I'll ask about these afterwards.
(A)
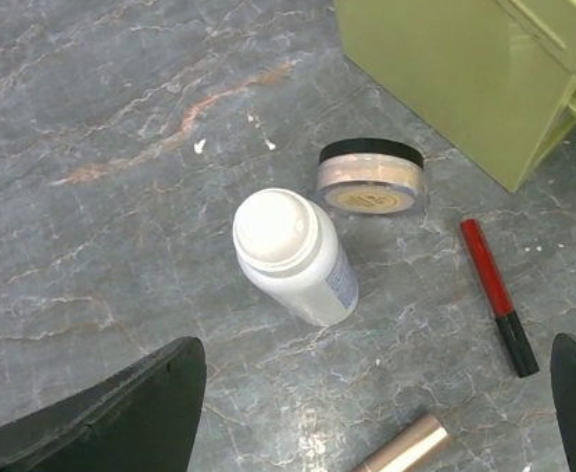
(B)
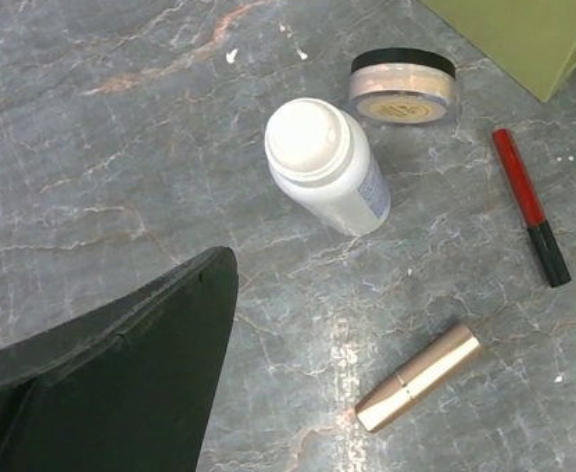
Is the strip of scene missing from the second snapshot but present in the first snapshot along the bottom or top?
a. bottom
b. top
b
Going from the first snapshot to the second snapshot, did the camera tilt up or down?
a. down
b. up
a
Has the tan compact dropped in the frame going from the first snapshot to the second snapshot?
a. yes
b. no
b
